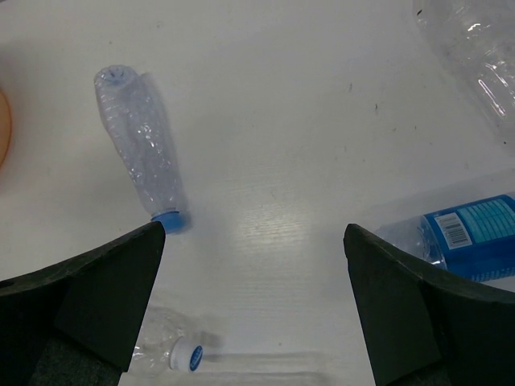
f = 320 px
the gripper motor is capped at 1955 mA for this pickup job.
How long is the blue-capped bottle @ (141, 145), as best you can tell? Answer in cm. around 23cm
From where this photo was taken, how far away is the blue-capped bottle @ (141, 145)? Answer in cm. around 41cm
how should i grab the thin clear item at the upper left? close the jaws gently across its narrow middle so the thin plastic doesn't get crushed.
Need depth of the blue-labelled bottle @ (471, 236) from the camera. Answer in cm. around 23cm
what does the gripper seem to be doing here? it looks like it's picking up plastic bottles scattered on a pale surface.
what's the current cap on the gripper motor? 1955 mA
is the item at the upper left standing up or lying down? lying on its side
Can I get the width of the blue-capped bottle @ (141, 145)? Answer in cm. around 7cm
